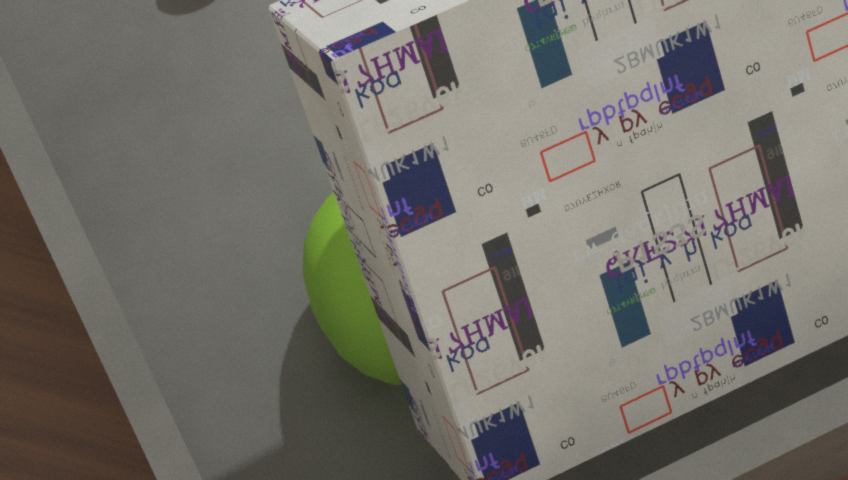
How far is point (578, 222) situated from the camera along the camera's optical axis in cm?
83.0

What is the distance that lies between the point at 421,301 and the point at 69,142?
0.21 meters

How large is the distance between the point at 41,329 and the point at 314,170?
4.45 inches

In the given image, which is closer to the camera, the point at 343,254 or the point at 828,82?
the point at 828,82

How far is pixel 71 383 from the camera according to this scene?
0.96 meters

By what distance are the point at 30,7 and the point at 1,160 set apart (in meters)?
0.06

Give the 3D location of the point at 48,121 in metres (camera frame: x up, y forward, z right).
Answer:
(0.043, 0.987, -0.136)

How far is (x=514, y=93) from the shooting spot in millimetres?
807

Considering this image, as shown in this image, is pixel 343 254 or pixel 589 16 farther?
pixel 343 254

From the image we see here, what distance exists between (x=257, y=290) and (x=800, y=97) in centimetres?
22.5

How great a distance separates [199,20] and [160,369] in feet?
0.43

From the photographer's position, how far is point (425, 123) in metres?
0.80

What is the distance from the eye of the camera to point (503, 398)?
84.1 centimetres

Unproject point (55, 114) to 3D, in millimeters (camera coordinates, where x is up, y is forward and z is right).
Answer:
(46, 988, -134)

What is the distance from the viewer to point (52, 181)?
2.813 feet

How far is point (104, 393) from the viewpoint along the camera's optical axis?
961 mm

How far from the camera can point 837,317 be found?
34.45 inches

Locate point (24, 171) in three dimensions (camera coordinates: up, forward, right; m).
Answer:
(0.022, 0.859, -0.126)

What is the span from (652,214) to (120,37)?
0.820ft

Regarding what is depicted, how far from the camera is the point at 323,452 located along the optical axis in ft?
3.12

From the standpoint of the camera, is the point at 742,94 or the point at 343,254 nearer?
the point at 742,94
